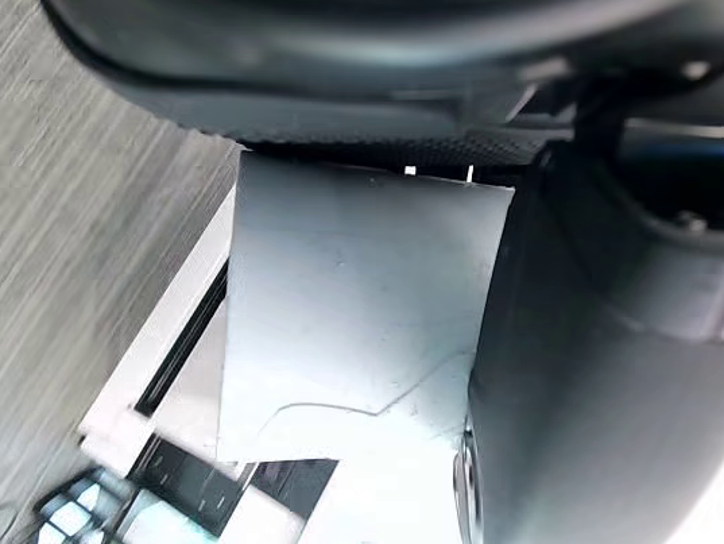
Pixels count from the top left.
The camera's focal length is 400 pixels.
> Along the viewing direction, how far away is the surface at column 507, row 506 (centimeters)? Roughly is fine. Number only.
6
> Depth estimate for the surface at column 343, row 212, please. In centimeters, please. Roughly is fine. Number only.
9
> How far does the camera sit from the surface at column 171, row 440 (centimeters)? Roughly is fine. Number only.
86
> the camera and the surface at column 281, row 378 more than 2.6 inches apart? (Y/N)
Y
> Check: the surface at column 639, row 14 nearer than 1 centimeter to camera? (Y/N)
N
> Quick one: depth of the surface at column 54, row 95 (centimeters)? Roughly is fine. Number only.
83
